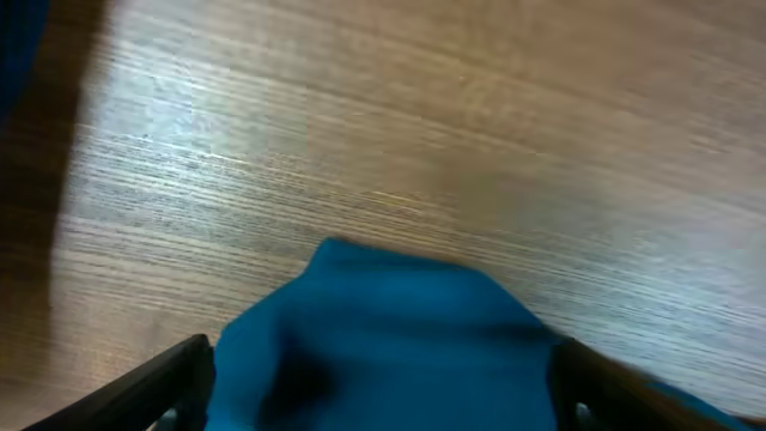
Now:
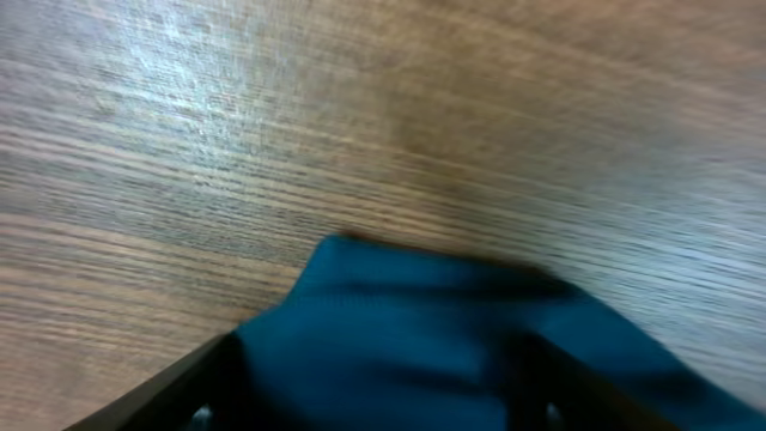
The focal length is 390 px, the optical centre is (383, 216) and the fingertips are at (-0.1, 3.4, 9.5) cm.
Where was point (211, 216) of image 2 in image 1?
[254, 228]
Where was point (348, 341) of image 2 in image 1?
[337, 307]
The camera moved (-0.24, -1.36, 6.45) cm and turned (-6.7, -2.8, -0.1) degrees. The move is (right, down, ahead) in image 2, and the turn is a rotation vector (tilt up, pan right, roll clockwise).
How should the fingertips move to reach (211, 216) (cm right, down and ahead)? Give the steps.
Match in image 1: (254, 228)
Lens distortion: small
With the camera's turn undone = (254, 228) rotated by (6.7, 2.8, 0.1) degrees = (274, 182)
Parallax in x = 274 − 211 = 63 px
Pixels from centre = 274 − 383 = -109 px
Depth = (focal length × move right − pixels from centre × move ahead) / parallax = (390 × (-0.24) − (-109) × 6.45) / 63 = (-93.6 − (-703.05)) / 63 = 609.45 / 63 = 9.7 cm
Right of the camera = (x − centre x) × depth / focal length = (211 − 383) × 9.7 / 390 = -4.3 cm
Down from the camera = (y − centre y) × depth / focal length = (216 − 216) × 9.7 / 390 = 0.0 cm
From the fingertips = (right, down, depth) − fingertips = (-4.3, 0.0, 9.7) − (-0.1, 3.4, 9.5) = (-4.2, -3.4, 0.2) cm
Would the fingertips close on that exact spot? no
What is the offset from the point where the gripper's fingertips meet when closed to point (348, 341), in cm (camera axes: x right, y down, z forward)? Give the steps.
Match in image 1: (337, 307)
Lens distortion: small
With the camera's turn undone = (337, 307) rotated by (6.7, 2.8, 0.1) degrees = (357, 260)
Parallax in y = 260 − 341 = -81 px
Pixels from centre = 260 − 216 = 44 px
Depth = (focal length × move down − pixels from centre × move ahead) / parallax = (390 × (-1.36) − 44 × 6.45) / (-81) = (-530.4 − 283.8) / (-81) = -814.2 / (-81) = 10.1 cm
Right of the camera = (x − centre x) × depth / focal length = (348 − 383) × 10.1 / 390 = -0.9 cm
Down from the camera = (y − centre y) × depth / focal length = (341 − 216) × 10.1 / 390 = 3.2 cm
From the fingertips = (right, down, depth) − fingertips = (-0.9, 3.2, 10.1) − (-0.1, 3.4, 9.5) = (-0.8, -0.2, 0.6) cm
Would the fingertips close on that exact spot? yes
